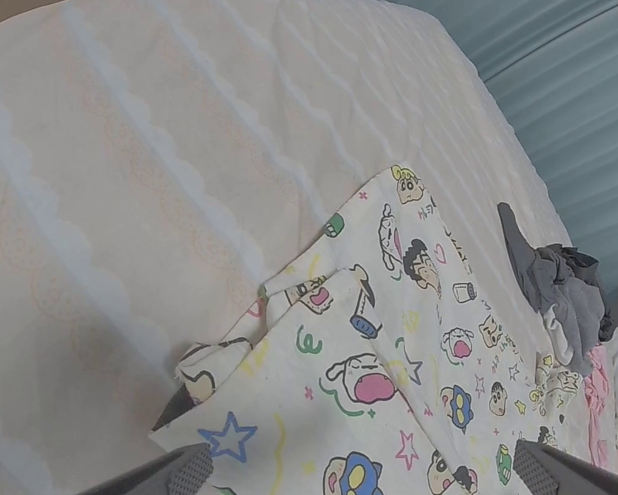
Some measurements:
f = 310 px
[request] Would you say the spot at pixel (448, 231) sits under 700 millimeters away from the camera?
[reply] Yes.
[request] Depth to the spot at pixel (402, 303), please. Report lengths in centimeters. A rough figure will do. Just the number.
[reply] 24
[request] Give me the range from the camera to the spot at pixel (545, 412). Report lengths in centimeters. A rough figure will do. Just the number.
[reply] 34
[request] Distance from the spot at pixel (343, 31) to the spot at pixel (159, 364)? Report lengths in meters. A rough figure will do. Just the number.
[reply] 0.48
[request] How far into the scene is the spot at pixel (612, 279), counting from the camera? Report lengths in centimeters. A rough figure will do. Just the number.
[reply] 135
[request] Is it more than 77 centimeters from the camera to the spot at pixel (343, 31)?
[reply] No.
